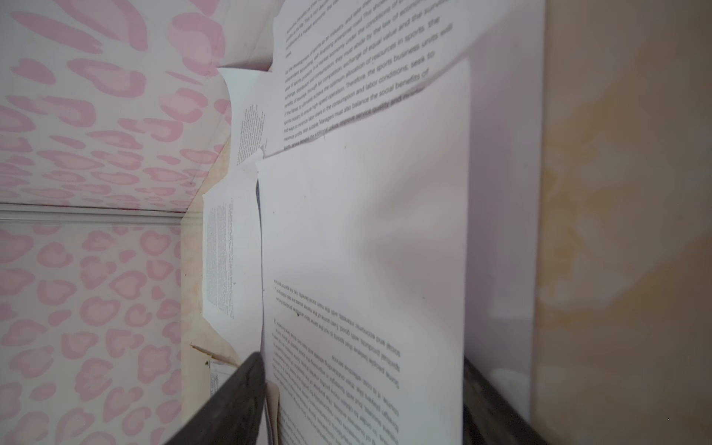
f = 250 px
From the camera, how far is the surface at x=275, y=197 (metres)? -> About 0.222 metres from the camera.
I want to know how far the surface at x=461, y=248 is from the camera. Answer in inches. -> 3.8 inches, roughly.
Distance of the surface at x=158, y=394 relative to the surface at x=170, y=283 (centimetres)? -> That's roughly 27.5 centimetres.
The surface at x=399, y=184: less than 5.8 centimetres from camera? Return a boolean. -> false
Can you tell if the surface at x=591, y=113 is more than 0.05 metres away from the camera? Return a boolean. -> true
